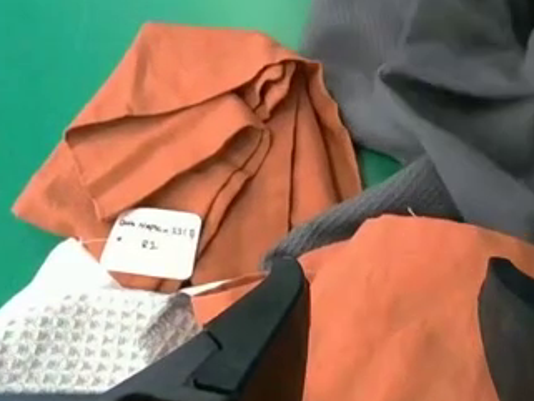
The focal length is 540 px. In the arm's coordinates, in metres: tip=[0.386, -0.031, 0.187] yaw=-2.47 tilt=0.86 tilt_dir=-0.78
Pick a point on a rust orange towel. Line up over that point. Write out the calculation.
Rust orange towel: at (421, 305)
Where the gripper would land: (409, 371)
Offset right in the picture: about 0.006 m
Offset up in the picture: about 0.021 m
Picture right, in the arm's axes = (cos(yaw), sin(yaw)) = (cos(-2.47), sin(-2.47)) = (-0.783, -0.622)
Picture up, in the arm's axes = (-sin(yaw), cos(yaw)) = (0.622, -0.783)
Move = offset right * picture right + offset up * picture up = 0.006 * (-0.783, -0.622) + 0.021 * (0.622, -0.783) = (0.008, -0.020) m
Target = tip + move = (0.386, -0.031) + (0.008, -0.020) = (0.394, -0.051) m
Distance to move = sqrt(0.008^2 + (-0.020)^2) = 0.022 m
Lined up already (within 0.02 m)? 0.022 >= 0.02, so no
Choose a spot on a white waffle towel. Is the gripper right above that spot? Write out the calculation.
White waffle towel: at (55, 340)
Where the gripper would land: (409, 371)
Offset right in the picture: about -0.172 m
Offset up in the picture: about 0.029 m
Picture right, in the arm's axes = (cos(yaw), sin(yaw)) = (cos(-2.47), sin(-2.47)) = (-0.783, -0.622)
Picture up, in the arm's axes = (-sin(yaw), cos(yaw)) = (0.622, -0.783)
Move = offset right * picture right + offset up * picture up = -0.172 * (-0.783, -0.622) + 0.029 * (0.622, -0.783) = (0.153, 0.084) m
Target = tip + move = (0.386, -0.031) + (0.153, 0.084) = (0.539, 0.053) m
Distance to move = sqrt(0.153^2 + 0.084^2) = 0.175 m
Lined up (within 0.02 m)? 0.175 >= 0.02, so no
